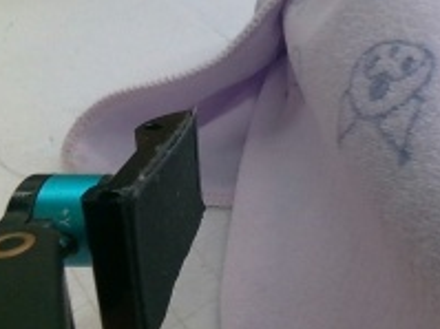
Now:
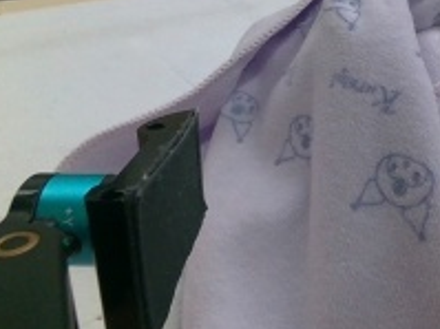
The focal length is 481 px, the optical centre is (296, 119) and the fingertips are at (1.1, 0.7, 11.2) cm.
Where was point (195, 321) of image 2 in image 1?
[235, 310]
